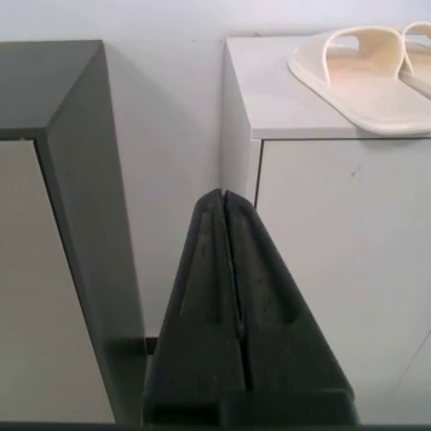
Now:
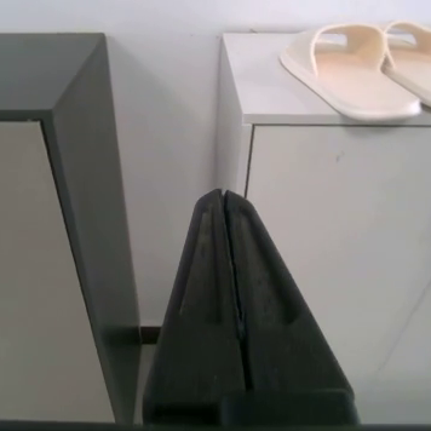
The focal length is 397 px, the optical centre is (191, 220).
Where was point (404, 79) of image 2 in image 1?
[426, 86]
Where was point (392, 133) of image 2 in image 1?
[414, 146]
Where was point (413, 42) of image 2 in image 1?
[429, 45]
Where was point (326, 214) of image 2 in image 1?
[340, 232]
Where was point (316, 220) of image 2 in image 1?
[330, 238]
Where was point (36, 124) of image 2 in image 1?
[30, 142]
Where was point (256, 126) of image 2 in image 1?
[265, 141]
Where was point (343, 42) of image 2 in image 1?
[355, 46]
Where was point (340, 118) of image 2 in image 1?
[357, 131]
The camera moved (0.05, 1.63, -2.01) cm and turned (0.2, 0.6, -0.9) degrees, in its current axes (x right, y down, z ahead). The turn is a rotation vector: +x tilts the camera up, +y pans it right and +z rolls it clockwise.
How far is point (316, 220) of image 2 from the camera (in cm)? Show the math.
In image 1: (330, 238)
Lens distortion: small
With the camera's turn undone = (330, 238) rotated by (-0.2, -0.6, 0.9) degrees = (325, 241)
Parallax in y = 241 - 220 = 21 px
Pixels from centre = 241 - 220 = 21 px
Depth = (focal length · move down - pixels from centre · move ahead) / parallax = (397 · 1.63 - 21 · (-2.01)) / 21 = (647.11 - (-42.21)) / 21 = 689.32 / 21 = 32.8 cm
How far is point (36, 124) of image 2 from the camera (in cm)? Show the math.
In image 1: (30, 142)
Lens distortion: small
With the camera's turn undone = (30, 142) rotated by (-0.2, -0.6, 0.9) degrees = (26, 141)
Parallax in y = 141 - 124 = 17 px
Pixels from centre = 141 - 220 = -79 px
Depth = (focal length · move down - pixels from centre · move ahead) / parallax = (397 · 1.63 - (-79) · (-2.01)) / 17 = (647.11 - 158.79) / 17 = 488.32 / 17 = 28.7 cm
